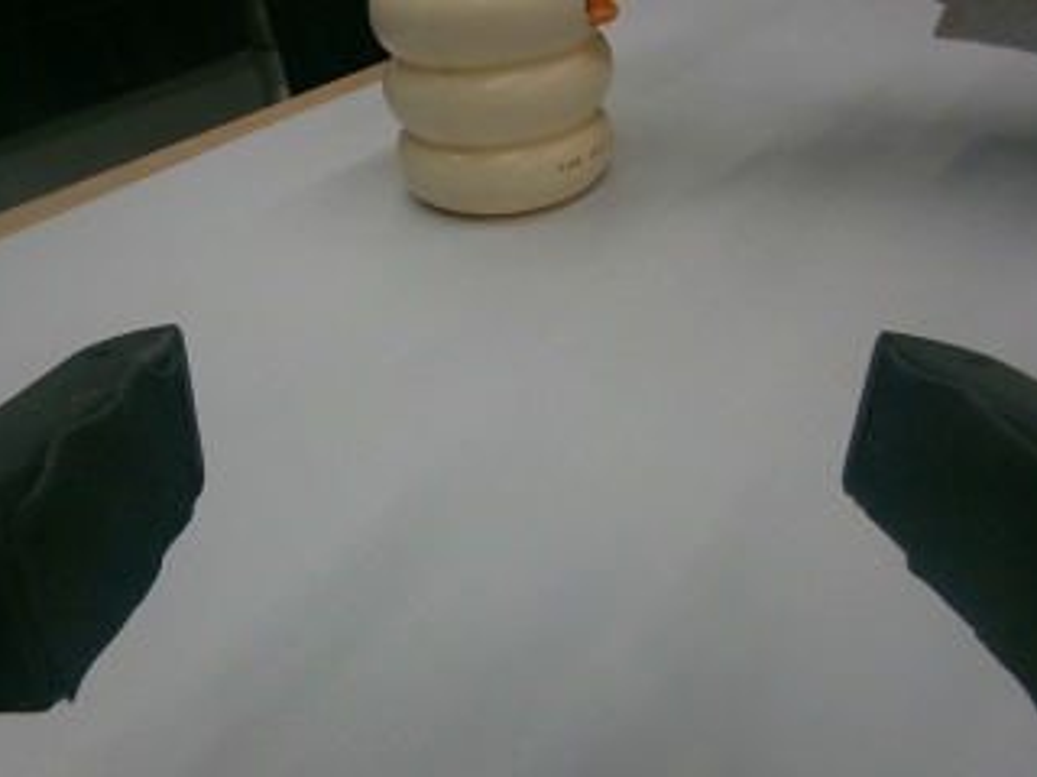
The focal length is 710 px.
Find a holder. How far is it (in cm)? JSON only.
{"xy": [500, 105], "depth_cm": 28.4}
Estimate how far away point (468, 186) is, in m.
0.309
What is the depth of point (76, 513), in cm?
6.9
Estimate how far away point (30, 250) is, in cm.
35.9
